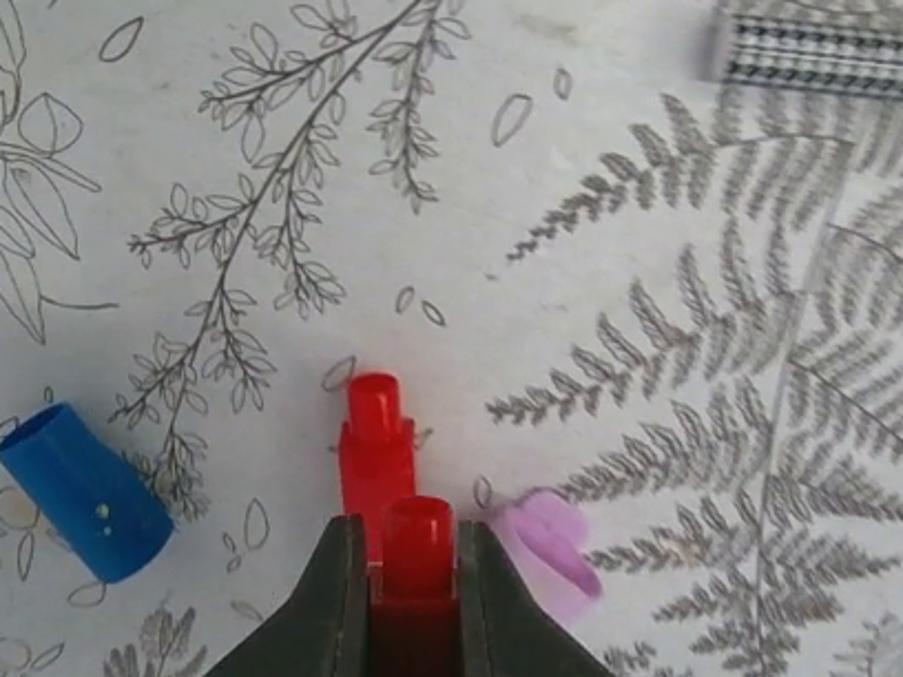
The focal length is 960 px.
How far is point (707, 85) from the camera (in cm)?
14.3
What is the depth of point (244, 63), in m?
0.142
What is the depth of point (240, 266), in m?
0.157
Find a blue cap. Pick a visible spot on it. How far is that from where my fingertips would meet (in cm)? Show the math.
Where the fingertips would meet: at (422, 537), depth ≈ 14.9 cm
Blue cap: at (76, 478), depth ≈ 16.3 cm
Ahead = object depth - fingertip depth = 16.3 - 14.9 = 1.4 cm
Right of the fingertips ≈ -5.9 cm
Down from the fingertips ≈ -0.8 cm
Straight-line distance = √(ahead² + right² + down²) = √(1.4² + (-5.9)² + (-0.8)²) = 6.1 cm
